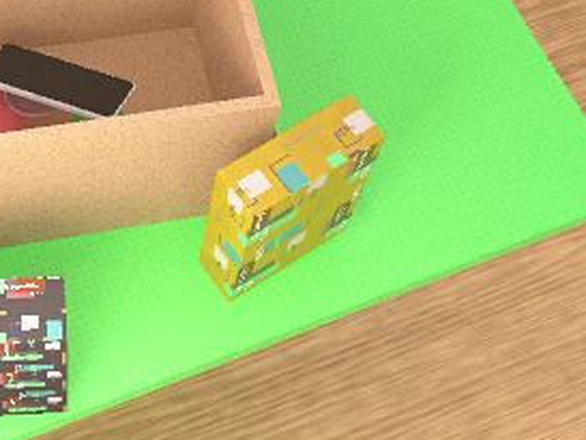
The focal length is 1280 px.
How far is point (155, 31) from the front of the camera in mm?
1505

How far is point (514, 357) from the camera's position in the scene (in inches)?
95.56

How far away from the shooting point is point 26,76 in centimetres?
133.2

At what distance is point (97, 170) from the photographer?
125.5 cm

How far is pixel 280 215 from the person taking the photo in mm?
1235

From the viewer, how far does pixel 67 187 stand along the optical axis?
50.04 inches

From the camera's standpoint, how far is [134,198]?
1330 mm

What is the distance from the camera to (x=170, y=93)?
1472 mm

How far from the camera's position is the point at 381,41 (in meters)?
1.553
